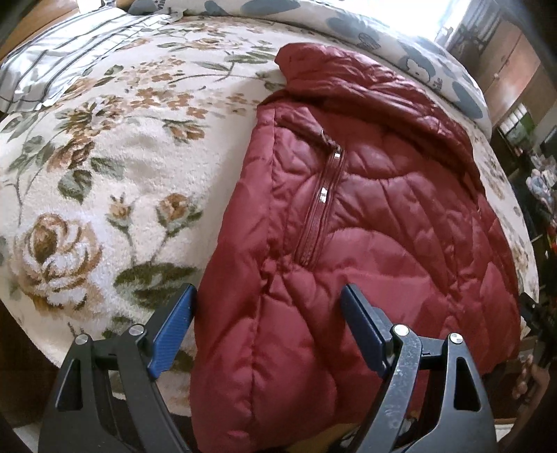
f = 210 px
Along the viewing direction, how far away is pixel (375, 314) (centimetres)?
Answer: Around 8.3 cm.
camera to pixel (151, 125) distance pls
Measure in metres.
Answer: Pixel (151, 125) sits about 0.210 m away.
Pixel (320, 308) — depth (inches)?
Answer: Somewhere near 4.5 in.
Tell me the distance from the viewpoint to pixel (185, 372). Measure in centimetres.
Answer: I'd estimate 11.5 cm.
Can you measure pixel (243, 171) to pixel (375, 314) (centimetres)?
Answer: I get 11.9 cm.
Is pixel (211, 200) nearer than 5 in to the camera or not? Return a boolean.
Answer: False
